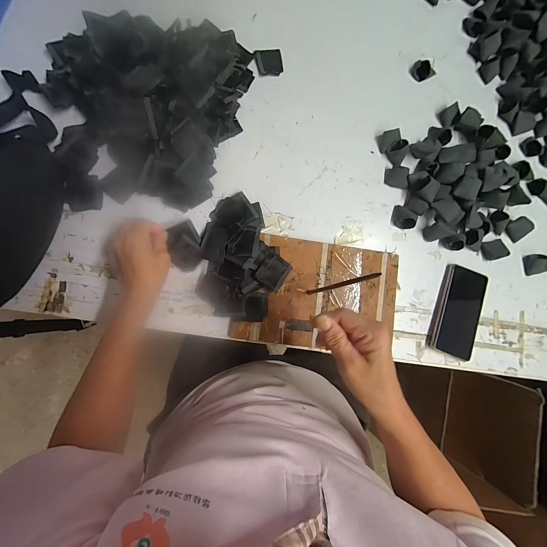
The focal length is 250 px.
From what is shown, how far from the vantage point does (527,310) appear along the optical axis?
1.544 feet

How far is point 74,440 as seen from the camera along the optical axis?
0.874 feet

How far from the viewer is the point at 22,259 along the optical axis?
0.374 metres

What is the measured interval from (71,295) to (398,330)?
0.548 m

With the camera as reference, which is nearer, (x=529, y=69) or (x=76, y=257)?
(x=76, y=257)

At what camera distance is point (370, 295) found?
1.416ft

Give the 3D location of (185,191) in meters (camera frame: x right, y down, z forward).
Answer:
(-0.147, -0.136, 0.414)

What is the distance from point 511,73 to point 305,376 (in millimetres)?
733

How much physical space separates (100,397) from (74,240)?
0.255m

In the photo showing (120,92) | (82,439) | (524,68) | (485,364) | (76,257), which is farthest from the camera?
(524,68)

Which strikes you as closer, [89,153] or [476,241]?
[89,153]

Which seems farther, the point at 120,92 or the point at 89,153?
the point at 89,153

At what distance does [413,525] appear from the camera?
0.194 m

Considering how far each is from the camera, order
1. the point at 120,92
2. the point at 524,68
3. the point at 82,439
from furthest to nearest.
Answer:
the point at 524,68, the point at 120,92, the point at 82,439

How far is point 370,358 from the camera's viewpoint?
0.230 m

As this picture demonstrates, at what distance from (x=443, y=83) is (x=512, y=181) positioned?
238mm

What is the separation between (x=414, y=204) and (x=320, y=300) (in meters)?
0.252

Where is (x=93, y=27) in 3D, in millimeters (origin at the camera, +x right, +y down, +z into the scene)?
(-276, -377, 382)

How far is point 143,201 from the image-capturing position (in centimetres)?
41.4

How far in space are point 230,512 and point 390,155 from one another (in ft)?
1.810

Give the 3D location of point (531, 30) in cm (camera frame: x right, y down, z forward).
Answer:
(50.3, -47.4, 48.6)

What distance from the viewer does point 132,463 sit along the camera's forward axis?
0.819 ft

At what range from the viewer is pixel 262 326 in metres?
0.408
